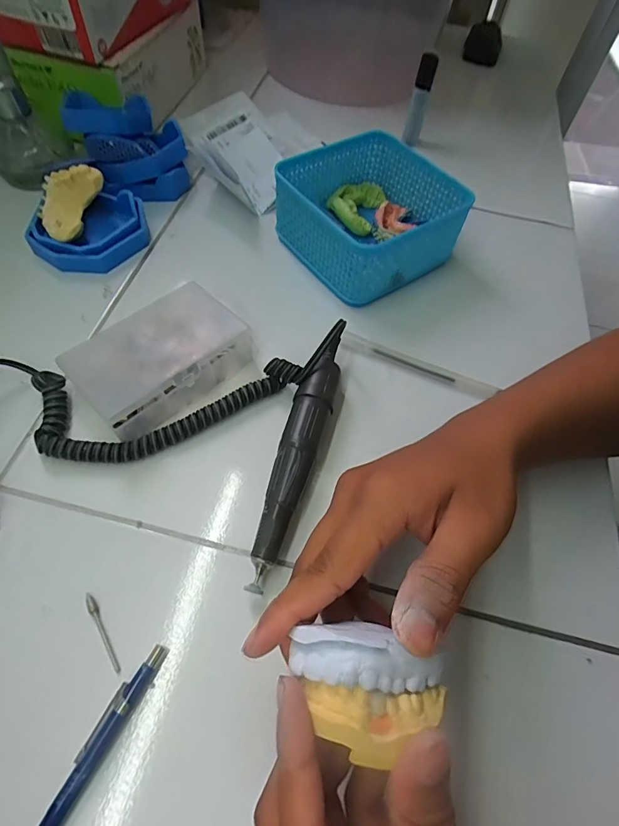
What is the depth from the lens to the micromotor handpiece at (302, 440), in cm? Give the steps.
Opposite edges: (343, 321), (246, 590)
True size across the view ≈ 19.2 cm
Size in the image = √((343 − 246)² + (590 − 321)²) = 286 px
Focal length ≈ 430 px
Depth = focal length × true size ÷ size in the image = 430 × 19.2 ÷ 286 = 28.9 cm
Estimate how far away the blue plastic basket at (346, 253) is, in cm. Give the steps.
Opposite edges: (301, 153), (424, 275)
True size across the view ≈ 15.7 cm
Size in the image = √((424 − 301)² + (275 − 153)²) = 173 px
Depth = focal length × true size ÷ size in the image = 430 × 15.7 ÷ 173 = 39.0 cm
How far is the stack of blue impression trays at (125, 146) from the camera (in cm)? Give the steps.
Opposite edges: (64, 127), (179, 127)
True size across the view ≈ 11.0 cm
Size in the image = 179 − 64 = 115 px
Depth = focal length × true size ÷ size in the image = 430 × 11.0 ÷ 115 = 41.1 cm
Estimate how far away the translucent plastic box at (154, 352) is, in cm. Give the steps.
Opposite edges: (87, 403), (235, 314)
True size across the view ≈ 12.4 cm
Size in the image = √((235 − 87)² + (403 − 314)²) = 173 px
Depth = focal length × true size ÷ size in the image = 430 × 12.4 ÷ 173 = 30.8 cm
